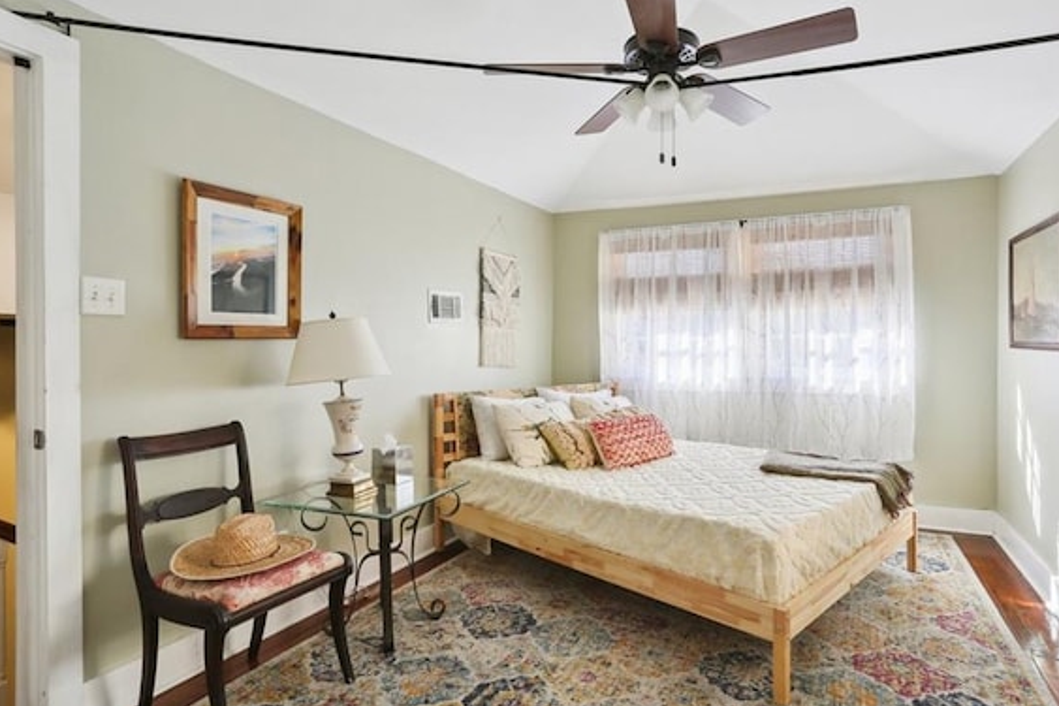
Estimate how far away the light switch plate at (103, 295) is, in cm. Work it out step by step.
Edge pixels: (81, 295), (126, 295)
True span ~ 15.4 cm
Span in the image = 126 - 81 = 45 px
Focal length ~ 590 px
Distance = focal length * true span / span in the image = 590 * 15.4 / 45 = 201.9 cm
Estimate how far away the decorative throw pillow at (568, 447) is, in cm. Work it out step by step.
Edge pixels: (539, 424), (598, 465)
True span ~ 40.8 cm
Span in the image = sqrt((598 - 539)**2 + (465 - 424)**2) = 72 px
Distance = focal length * true span / span in the image = 590 * 40.8 / 72 = 334.3 cm
